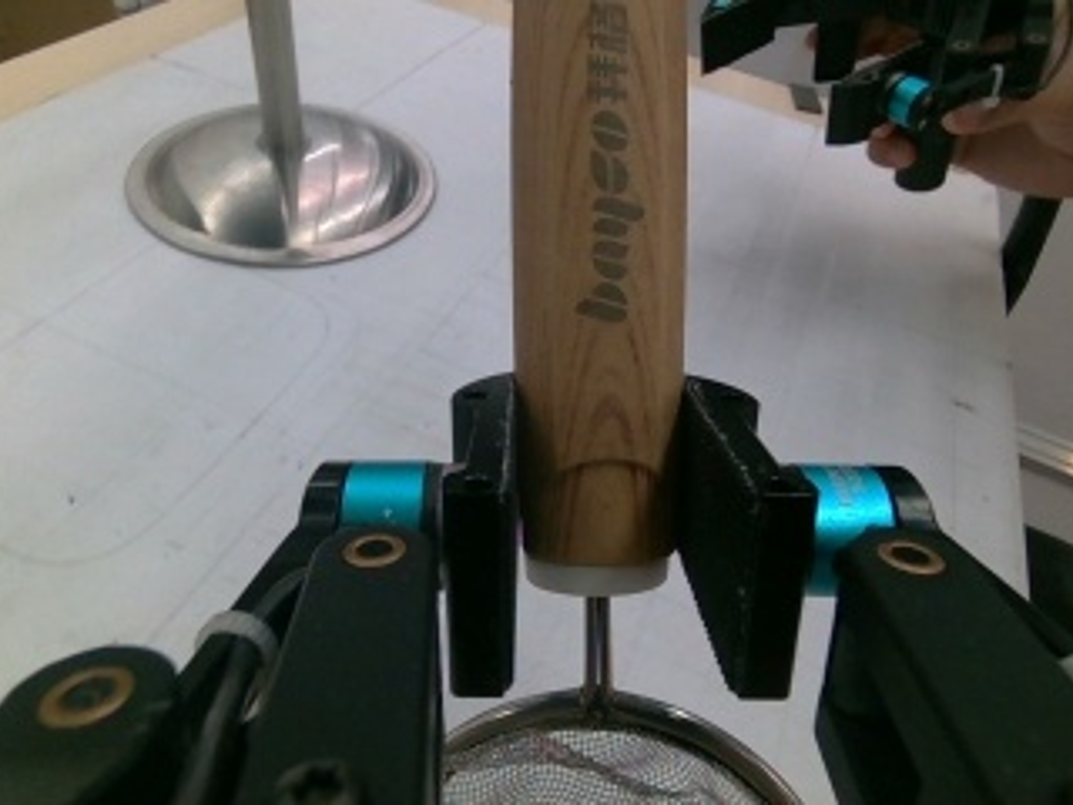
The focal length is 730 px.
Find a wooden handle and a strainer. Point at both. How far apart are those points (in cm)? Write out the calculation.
Wooden handle: pixel (598, 48), depth ≈ 8.5 cm
Strainer: pixel (591, 746), depth ≈ 8.7 cm
Gap across the image ≈ 8.3 cm
Depth gap = 8.7 − 8.5 = 0.2 cm
Distance = √(gap across the image² + depth gap²) = √(8.3² + 0.2²) = 8.3 cm
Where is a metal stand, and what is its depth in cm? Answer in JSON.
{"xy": [276, 182], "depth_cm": 35.5}
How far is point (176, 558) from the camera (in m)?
0.225
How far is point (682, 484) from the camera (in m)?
0.090
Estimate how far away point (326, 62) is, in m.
0.468
